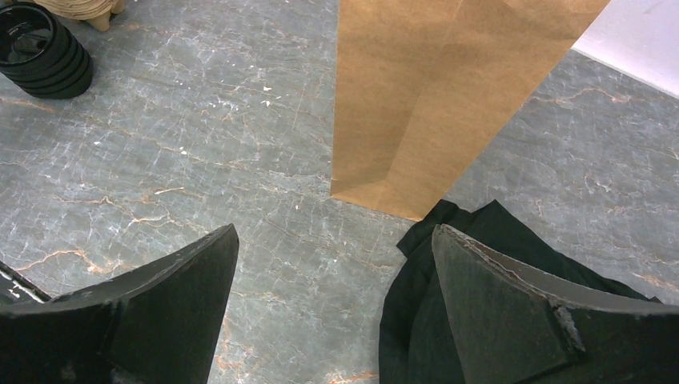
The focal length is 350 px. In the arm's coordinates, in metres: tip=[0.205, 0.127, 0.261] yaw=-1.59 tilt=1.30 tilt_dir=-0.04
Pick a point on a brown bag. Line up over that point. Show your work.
Brown bag: pixel (446, 60)
Where the gripper would land: (318, 300)
Error right in the picture ≈ 0.065 m
Error up in the picture ≈ 0.108 m
Picture right, in the arm's axes = (cos(yaw), sin(yaw)) = (cos(-1.59), sin(-1.59)) = (-0.019, -1.000)
Picture up, in the arm's axes = (-sin(yaw), cos(yaw)) = (1.000, -0.019)
Move = error right * picture right + error up * picture up = 0.065 * (-0.019, -1.000) + 0.108 * (1.000, -0.019) = (0.107, -0.067) m
Target = tip + move = (0.205, 0.127) + (0.107, -0.067) = (0.312, 0.060) m
Distance to move = sqrt(0.107^2 + (-0.067)^2) = 0.126 m
Lined up to begin with (within 0.02 m)? 0.126 >= 0.02, so no
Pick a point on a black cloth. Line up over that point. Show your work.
Black cloth: pixel (418, 352)
Where the gripper would land: (318, 300)
Error right in the picture ≈ 0.093 m
Error up in the picture ≈ -0.052 m
Picture right, in the arm's axes = (cos(yaw), sin(yaw)) = (cos(-1.59), sin(-1.59)) = (-0.019, -1.000)
Picture up, in the arm's axes = (-sin(yaw), cos(yaw)) = (1.000, -0.019)
Move = error right * picture right + error up * picture up = 0.093 * (-0.019, -1.000) + (-0.052) * (1.000, -0.019) = (-0.054, -0.092) m
Target = tip + move = (0.205, 0.127) + (-0.054, -0.092) = (0.151, 0.035) m
Distance to move = sqrt((-0.054)^2 + (-0.092)^2) = 0.107 m
Lined up to begin with (within 0.02 m)? 0.107 >= 0.02, so no
